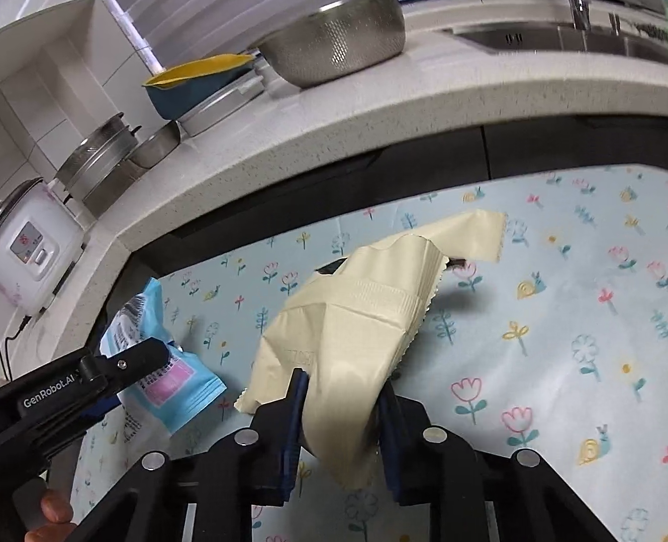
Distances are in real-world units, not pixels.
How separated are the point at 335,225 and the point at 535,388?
0.667 ft

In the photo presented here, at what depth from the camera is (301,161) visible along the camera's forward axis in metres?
0.295

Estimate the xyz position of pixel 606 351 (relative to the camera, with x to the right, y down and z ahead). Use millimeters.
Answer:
(138, 36, 108)

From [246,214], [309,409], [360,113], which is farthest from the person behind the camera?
[246,214]

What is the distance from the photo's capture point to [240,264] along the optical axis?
0.302 metres

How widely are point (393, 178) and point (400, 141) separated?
42 mm

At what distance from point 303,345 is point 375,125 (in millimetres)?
216

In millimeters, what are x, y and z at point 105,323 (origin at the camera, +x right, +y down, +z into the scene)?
(-321, 64, 346)

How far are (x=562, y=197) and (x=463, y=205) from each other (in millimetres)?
81

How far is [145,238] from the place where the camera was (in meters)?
0.389

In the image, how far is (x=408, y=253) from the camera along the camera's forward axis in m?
0.105

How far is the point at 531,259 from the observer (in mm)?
164

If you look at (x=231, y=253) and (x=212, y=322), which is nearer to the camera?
(x=212, y=322)

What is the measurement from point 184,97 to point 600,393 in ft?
2.518

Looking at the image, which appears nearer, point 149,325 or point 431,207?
point 149,325

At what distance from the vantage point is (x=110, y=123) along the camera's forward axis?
584 mm

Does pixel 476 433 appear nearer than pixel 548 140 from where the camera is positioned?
Yes

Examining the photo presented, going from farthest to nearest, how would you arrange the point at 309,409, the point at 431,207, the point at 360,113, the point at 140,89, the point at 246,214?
the point at 140,89 > the point at 246,214 > the point at 360,113 > the point at 431,207 > the point at 309,409

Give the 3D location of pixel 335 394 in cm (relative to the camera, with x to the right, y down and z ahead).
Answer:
(0.0, 3.9, 9.4)

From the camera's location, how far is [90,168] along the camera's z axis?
567 millimetres

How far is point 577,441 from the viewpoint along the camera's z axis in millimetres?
91

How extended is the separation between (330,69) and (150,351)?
1.383ft

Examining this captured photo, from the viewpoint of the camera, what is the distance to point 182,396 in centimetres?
15.9
